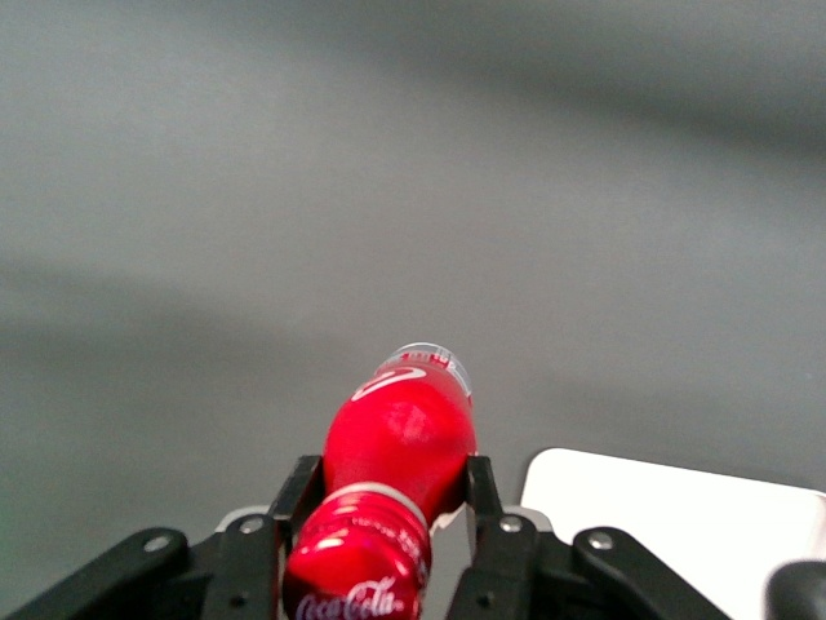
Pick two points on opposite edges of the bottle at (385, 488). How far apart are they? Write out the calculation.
True size ~ 3.9 cm
Opposite edges: (323, 469), (455, 511)
Size in the image = sqrt((455 - 323)**2 + (511 - 469)**2) = 139 px
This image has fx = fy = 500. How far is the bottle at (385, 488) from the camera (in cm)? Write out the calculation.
Depth = focal length * true size / size in the image = 500 * 3.9 / 139 = 14.0 cm
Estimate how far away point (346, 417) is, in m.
0.157
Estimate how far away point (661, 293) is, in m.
0.559
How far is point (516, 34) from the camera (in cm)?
51.3
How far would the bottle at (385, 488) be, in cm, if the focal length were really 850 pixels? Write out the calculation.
Depth = focal length * true size / size in the image = 850 * 3.9 / 139 = 23.8 cm
